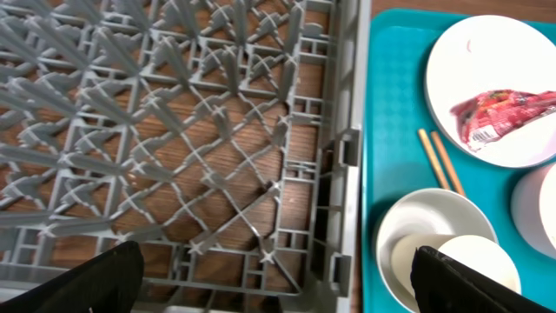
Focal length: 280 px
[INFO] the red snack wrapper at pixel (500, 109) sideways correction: Right by 258mm.
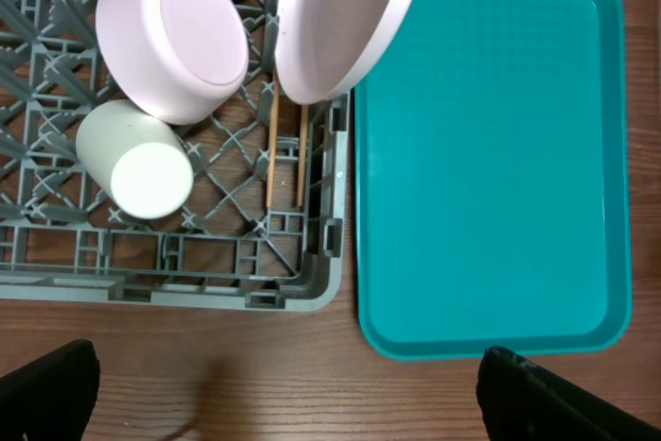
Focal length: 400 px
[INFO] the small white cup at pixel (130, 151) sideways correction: Left by 103mm.
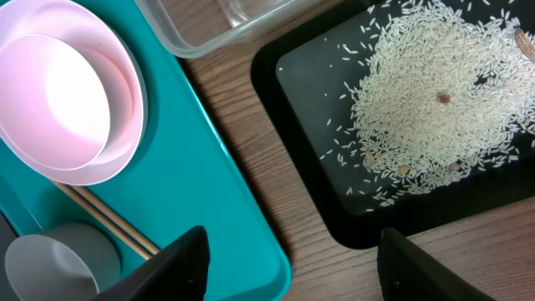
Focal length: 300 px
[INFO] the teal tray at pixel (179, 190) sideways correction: Left by 123mm.
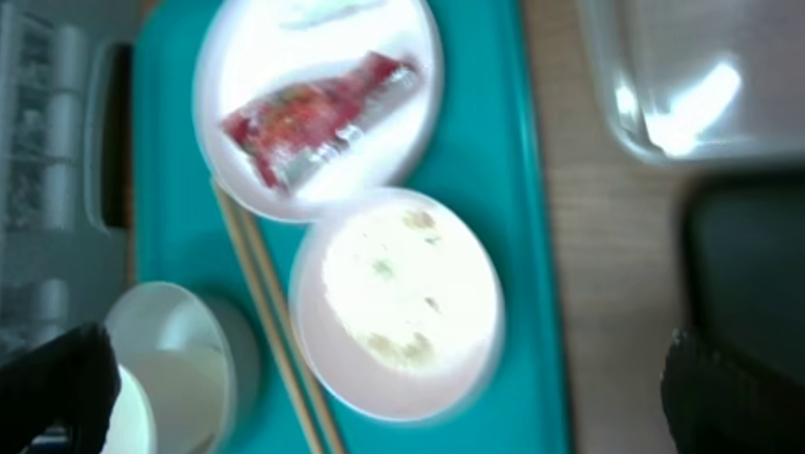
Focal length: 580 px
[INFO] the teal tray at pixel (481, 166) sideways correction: Right by 54mm.
